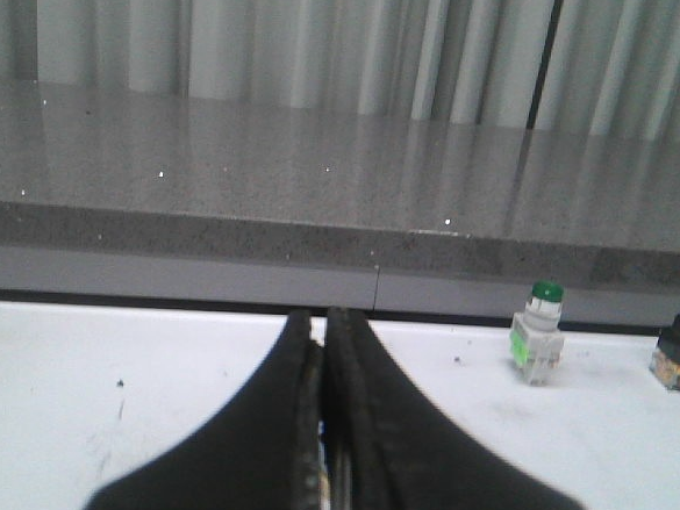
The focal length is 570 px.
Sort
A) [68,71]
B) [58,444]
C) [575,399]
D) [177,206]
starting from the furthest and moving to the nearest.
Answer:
[68,71]
[177,206]
[575,399]
[58,444]

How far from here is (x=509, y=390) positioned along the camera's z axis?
478 millimetres

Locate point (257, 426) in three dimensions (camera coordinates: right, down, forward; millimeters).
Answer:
(-11, 22, 76)

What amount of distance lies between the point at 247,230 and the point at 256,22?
0.70m

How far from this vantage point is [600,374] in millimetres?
514

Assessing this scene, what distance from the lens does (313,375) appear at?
0.335 ft

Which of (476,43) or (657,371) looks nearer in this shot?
(657,371)

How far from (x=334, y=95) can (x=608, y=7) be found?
54.3 cm

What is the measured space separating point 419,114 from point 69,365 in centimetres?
83.8

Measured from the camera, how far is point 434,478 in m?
0.07

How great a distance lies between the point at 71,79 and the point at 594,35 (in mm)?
996

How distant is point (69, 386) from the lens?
420 millimetres

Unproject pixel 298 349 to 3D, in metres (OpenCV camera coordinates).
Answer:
(-0.007, 0.017, 0.103)

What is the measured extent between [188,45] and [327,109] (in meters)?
0.29

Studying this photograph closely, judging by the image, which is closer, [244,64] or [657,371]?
[657,371]

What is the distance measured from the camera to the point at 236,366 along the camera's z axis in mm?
466

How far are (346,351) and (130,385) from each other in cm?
37.2

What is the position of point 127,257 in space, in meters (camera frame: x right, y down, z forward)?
(-0.194, 0.002, 0.519)

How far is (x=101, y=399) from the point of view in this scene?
41.1 cm

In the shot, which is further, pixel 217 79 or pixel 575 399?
pixel 217 79

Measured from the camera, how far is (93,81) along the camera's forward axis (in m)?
1.07

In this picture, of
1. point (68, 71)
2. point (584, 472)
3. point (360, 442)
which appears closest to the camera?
point (360, 442)

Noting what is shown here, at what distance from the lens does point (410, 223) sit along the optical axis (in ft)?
1.77
